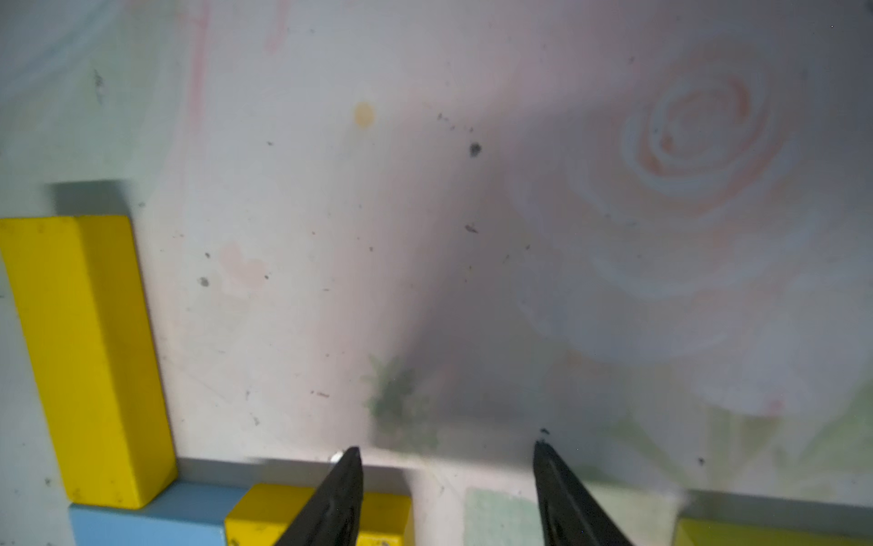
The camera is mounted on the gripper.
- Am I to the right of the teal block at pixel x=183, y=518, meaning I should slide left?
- Yes.
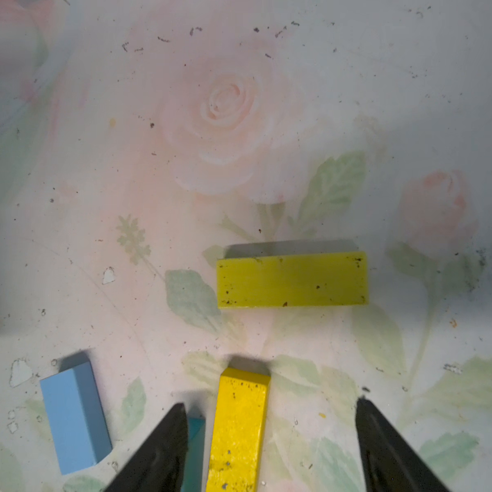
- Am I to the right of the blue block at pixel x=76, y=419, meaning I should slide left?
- Yes.
